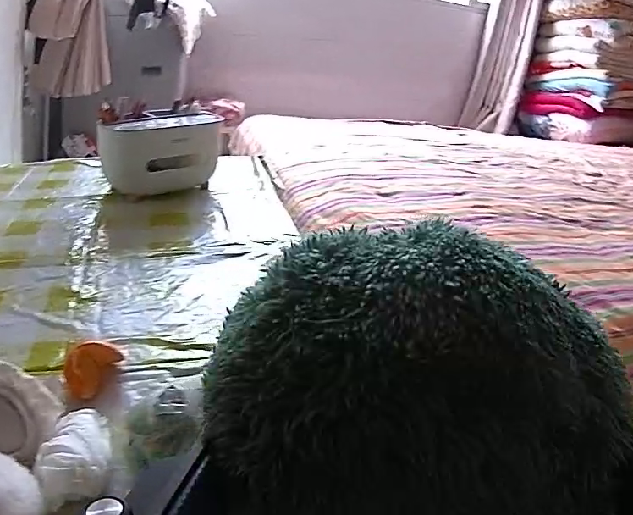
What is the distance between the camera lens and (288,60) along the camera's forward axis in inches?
105.67

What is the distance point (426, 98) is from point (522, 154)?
1.654 meters

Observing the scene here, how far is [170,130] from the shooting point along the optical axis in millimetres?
768

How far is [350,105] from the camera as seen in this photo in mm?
2867

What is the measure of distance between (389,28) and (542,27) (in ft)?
2.948

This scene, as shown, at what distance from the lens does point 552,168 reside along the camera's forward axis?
1.301 meters

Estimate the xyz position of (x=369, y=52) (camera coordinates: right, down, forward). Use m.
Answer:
(0.265, -1.159, 2.776)

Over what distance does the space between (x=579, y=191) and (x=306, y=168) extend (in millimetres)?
631

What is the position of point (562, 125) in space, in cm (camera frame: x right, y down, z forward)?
(127.9, -71.3, 247.6)

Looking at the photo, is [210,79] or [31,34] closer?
[31,34]

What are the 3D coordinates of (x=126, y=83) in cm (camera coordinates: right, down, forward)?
(-82.5, -71.8, 201.4)

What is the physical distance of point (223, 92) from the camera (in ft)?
8.741

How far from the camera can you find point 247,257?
62.0cm

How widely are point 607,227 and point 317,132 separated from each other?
0.827m

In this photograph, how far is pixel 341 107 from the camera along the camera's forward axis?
9.392 feet

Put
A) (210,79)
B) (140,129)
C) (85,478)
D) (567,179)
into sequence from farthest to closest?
(210,79), (567,179), (140,129), (85,478)

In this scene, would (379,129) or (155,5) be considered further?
(155,5)

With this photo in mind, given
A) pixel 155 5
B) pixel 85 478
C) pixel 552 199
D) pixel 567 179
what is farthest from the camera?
pixel 155 5

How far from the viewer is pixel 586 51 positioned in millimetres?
2318

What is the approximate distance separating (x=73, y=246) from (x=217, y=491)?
0.605 metres

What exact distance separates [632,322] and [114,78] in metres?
2.072

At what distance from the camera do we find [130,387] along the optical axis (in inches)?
15.04

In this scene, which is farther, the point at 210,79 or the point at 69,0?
the point at 210,79
